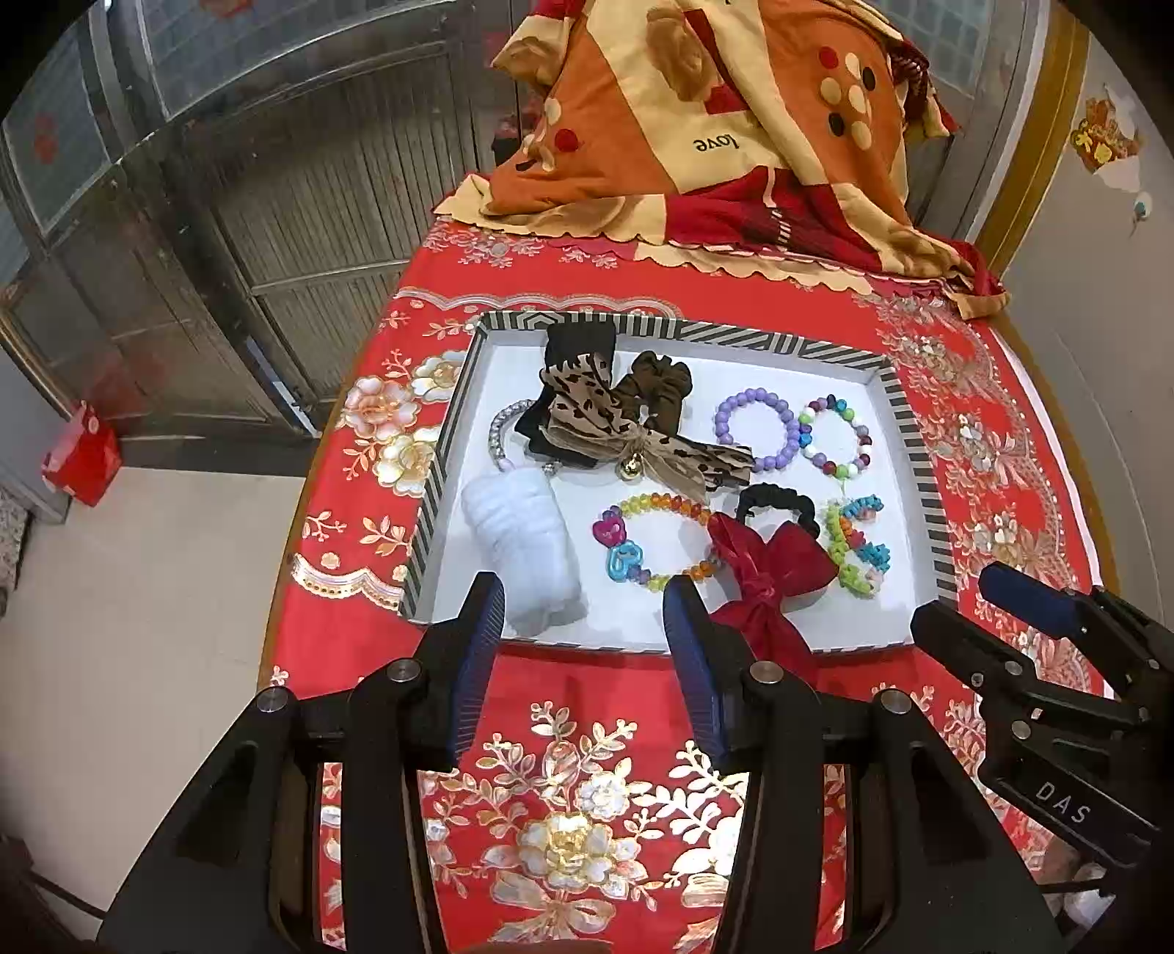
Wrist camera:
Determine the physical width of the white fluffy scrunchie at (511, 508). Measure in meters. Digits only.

0.044

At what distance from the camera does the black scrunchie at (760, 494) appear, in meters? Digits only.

0.263

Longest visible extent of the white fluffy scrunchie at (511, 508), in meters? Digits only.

0.081

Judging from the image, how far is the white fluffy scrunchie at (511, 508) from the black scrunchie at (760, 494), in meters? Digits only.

0.150

